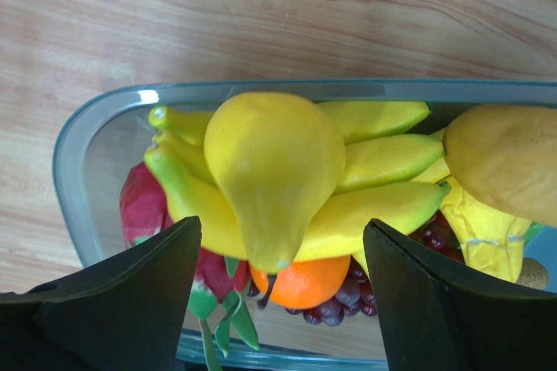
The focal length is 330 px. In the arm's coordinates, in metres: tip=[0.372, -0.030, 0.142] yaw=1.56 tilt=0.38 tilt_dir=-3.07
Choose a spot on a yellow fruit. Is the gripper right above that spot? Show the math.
Yellow fruit: at (273, 170)
Going straight down, the gripper lands at: (279, 221)
Gap right in the picture ~ -0.003 m
Gap up in the picture ~ 0.023 m
Picture right, in the arm's axes = (cos(yaw), sin(yaw)) = (cos(1.56), sin(1.56)) = (0.011, 1.000)
Picture up, in the arm's axes = (-sin(yaw), cos(yaw)) = (-1.000, 0.011)
Move = gap right * picture right + gap up * picture up = -0.003 * (0.011, 1.000) + 0.023 * (-1.000, 0.011) = (-0.023, -0.003) m
New position = tip + move = (0.372, -0.030) + (-0.023, -0.003) = (0.349, -0.033) m
Length of the move = sqrt((-0.023)**2 + (-0.003)**2) = 0.023 m
Lined up (within 0.02 m)? 0.023 >= 0.02, so no
